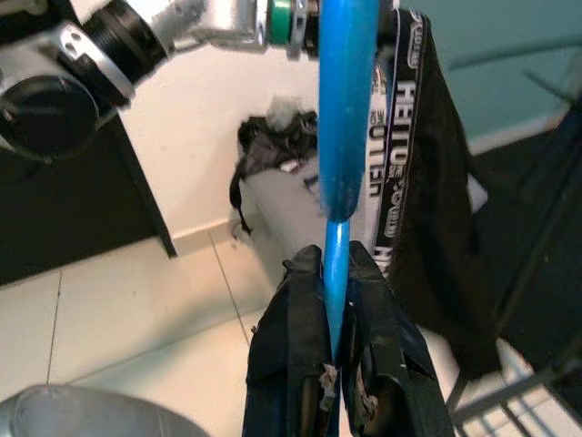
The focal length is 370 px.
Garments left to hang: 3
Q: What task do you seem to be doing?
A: I seem to be handling a blue hanger-like object near a dark garment with white lettering.
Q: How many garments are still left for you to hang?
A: 3 garments
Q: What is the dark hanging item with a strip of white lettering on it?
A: A garment
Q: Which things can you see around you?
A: I can see a blue object in my gripper, a dark garment with white lettering, a robot arm, a black bag, a metal rack and a tiled floor.
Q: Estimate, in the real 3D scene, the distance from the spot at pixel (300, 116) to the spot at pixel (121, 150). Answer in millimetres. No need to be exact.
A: around 504 millimetres
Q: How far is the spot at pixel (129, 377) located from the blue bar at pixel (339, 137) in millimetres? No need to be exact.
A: around 1070 millimetres
